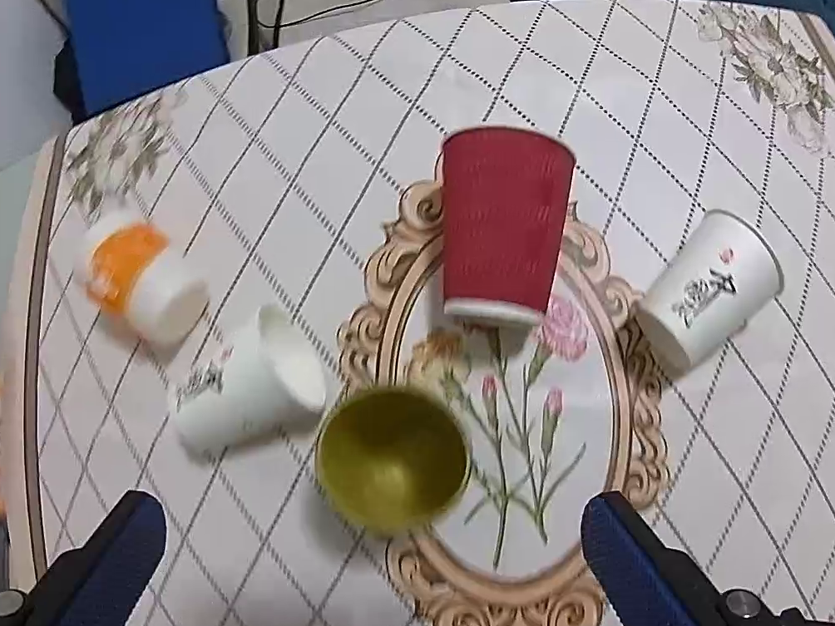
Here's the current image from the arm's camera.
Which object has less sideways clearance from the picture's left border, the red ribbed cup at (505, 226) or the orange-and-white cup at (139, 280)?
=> The orange-and-white cup
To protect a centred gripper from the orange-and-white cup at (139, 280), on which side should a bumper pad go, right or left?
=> Left
